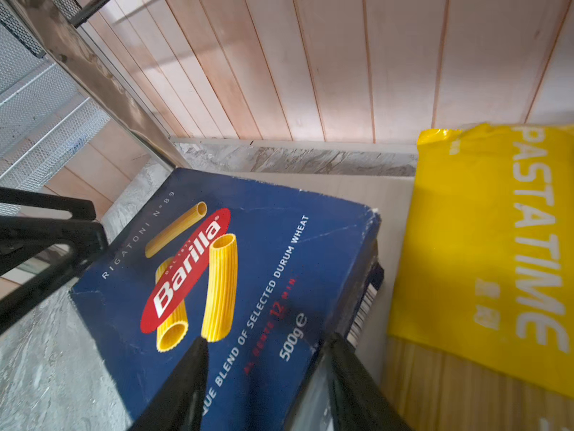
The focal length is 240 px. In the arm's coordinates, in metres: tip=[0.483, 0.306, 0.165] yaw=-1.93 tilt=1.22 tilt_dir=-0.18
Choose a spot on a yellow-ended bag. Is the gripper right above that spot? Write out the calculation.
Yellow-ended bag: pixel (494, 239)
Where the gripper would land: (271, 355)
Offset right in the image ≈ 0.112 m
Offset up in the image ≈ 0.049 m
Image right, in the arm's axes = (cos(yaw), sin(yaw)) = (cos(-1.93), sin(-1.93)) = (-0.352, -0.936)
Image up, in the arm's axes = (-sin(yaw), cos(yaw)) = (0.936, -0.352)
Move = offset right × image right + offset up × image up = 0.112 × (-0.352, -0.936) + 0.049 × (0.936, -0.352) = (0.006, -0.122) m
Target = tip + move = (0.483, 0.306) + (0.006, -0.122) = (0.489, 0.184) m
Distance to move = √(0.006² + (-0.122)²) = 0.122 m
Lined up (within 0.02 m)? 0.122 ≥ 0.02, so no
